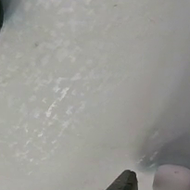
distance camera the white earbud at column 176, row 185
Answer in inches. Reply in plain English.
Along the camera's viewing axis, the white earbud at column 176, row 185 is 5.4 in out.
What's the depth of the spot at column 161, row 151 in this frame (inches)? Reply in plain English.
Relative to the camera, the spot at column 161, row 151 sits at a depth of 5.7 in.
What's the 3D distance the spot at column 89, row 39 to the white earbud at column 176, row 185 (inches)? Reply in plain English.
In the real scene, the spot at column 89, row 39 and the white earbud at column 176, row 185 are separated by 2.4 in, point to point.
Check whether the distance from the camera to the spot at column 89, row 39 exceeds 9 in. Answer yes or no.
No
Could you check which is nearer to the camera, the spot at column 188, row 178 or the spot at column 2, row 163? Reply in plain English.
For the spot at column 188, row 178 versus the spot at column 2, row 163, closer to the camera is the spot at column 188, row 178.
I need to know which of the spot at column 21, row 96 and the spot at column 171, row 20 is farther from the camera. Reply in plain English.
Ranking the spot at column 21, row 96 and the spot at column 171, row 20 by depth, the farther comes out as the spot at column 21, row 96.
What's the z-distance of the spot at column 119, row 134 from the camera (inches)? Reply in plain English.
Looking through the camera, the spot at column 119, row 134 is about 5.6 in away.
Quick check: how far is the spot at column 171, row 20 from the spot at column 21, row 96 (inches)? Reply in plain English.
The actual distance between the spot at column 171, row 20 and the spot at column 21, row 96 is close to 2.3 in.
